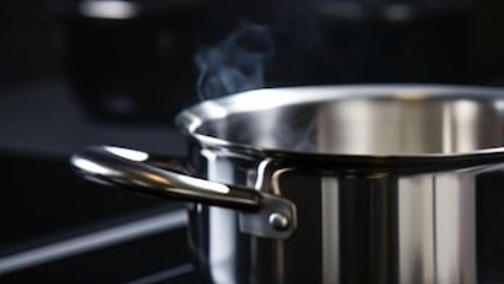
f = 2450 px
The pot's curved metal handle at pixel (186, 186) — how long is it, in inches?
4.2
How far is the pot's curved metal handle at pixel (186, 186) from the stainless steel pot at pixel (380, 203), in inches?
3.7
